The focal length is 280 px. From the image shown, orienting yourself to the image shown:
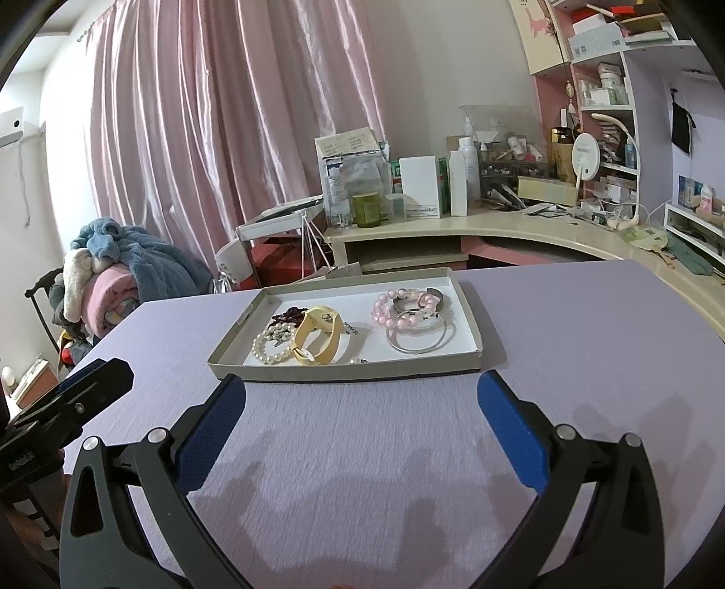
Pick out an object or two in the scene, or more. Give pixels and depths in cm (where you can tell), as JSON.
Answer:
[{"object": "shallow grey cardboard tray", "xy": [345, 373], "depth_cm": 25.6}, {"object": "dark red bead bracelet", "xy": [290, 314]}, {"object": "pink pearl bracelet", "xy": [403, 308]}, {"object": "silver bangle", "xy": [419, 339]}, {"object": "curved cream desk", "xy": [499, 227], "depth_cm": 65.9}, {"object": "yellow band", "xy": [318, 334]}]

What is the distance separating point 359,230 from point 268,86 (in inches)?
27.77

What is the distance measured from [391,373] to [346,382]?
0.046m

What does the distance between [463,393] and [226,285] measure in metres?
0.888

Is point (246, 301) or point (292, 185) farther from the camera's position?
point (292, 185)

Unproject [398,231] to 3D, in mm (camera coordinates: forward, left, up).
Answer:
(724, -98, 166)

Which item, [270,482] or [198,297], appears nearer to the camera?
[270,482]

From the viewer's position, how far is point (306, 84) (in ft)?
2.866

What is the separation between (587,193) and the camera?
0.672 metres

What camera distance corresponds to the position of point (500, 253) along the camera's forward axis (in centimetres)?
66.9

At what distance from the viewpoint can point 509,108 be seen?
0.822 m

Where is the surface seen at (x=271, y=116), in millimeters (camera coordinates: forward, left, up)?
(862, 341, 672)

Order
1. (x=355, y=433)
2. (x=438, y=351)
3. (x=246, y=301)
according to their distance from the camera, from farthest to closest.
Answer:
(x=246, y=301) → (x=438, y=351) → (x=355, y=433)

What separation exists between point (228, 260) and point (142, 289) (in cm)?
47.4

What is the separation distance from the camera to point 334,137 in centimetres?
81.6

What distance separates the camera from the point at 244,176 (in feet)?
3.265

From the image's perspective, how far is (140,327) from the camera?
455mm

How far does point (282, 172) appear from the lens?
975 mm
